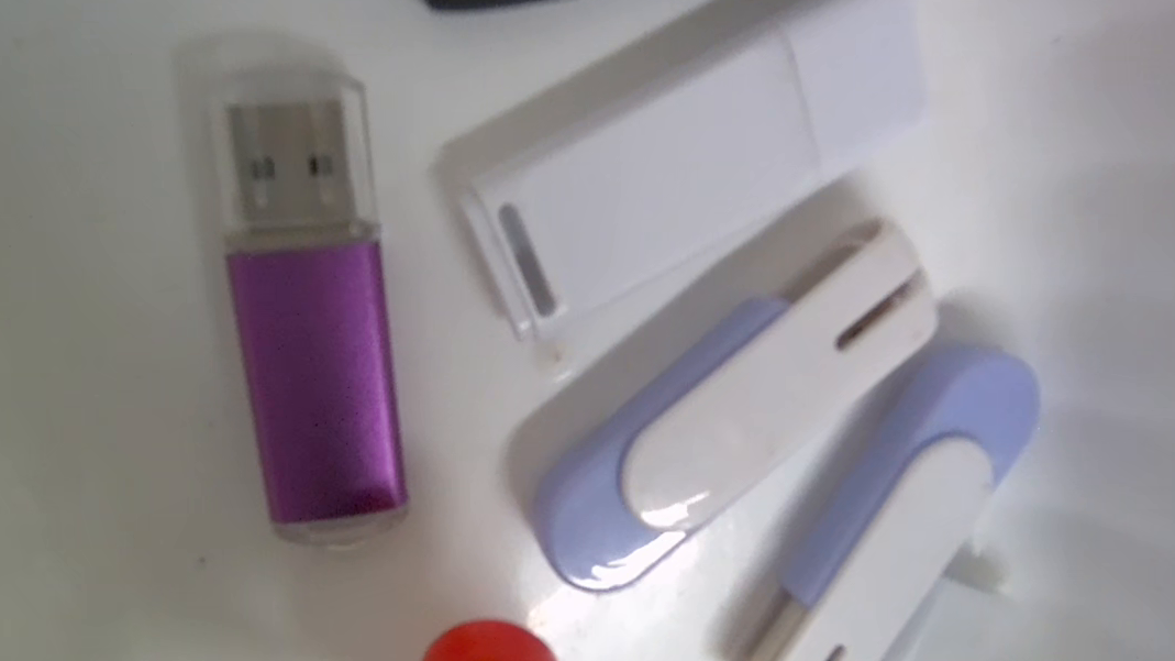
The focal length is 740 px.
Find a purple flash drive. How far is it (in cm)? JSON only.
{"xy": [301, 230], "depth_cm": 8.1}
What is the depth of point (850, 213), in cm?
9.4
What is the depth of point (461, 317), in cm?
9.1
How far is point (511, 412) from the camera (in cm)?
9.7
